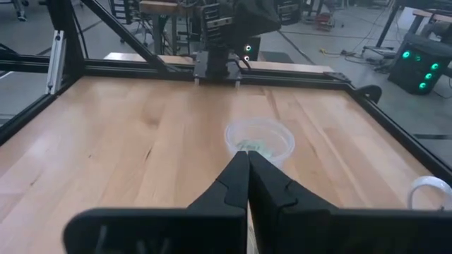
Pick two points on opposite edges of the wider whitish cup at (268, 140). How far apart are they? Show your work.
Real span ≈ 10.5 cm
Opposite edges: (226, 128), (294, 148)
Span in the image = sqrt((294 - 226)^2 + (148 - 128)^2) = 71 px
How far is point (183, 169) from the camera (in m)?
0.351
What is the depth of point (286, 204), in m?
0.061
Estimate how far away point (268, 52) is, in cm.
341.2
